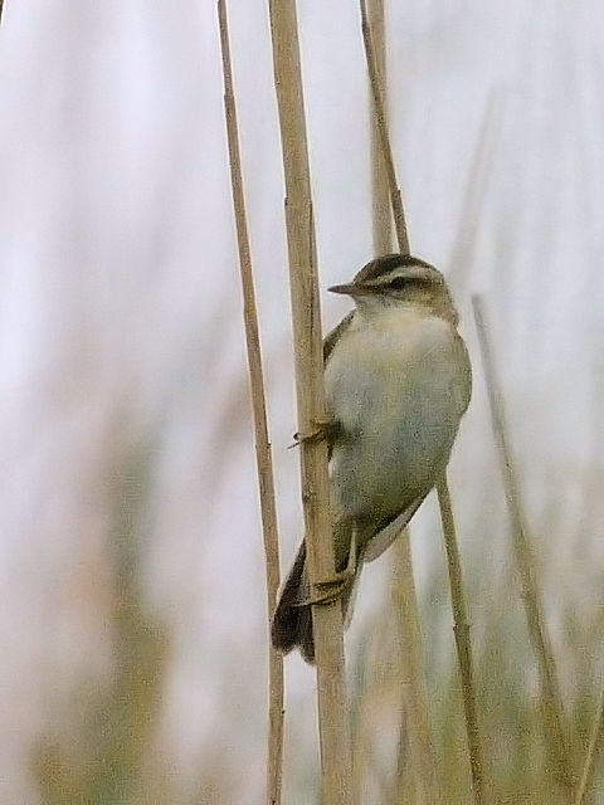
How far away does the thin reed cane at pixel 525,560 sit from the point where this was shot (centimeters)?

The depth is 61.7 cm.

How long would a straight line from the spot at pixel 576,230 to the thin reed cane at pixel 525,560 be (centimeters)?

~24.3 cm

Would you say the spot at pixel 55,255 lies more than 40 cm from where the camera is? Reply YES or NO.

YES.

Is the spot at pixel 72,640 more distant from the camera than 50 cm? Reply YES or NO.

YES.

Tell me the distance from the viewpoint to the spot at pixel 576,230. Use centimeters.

80.5 cm, roughly.

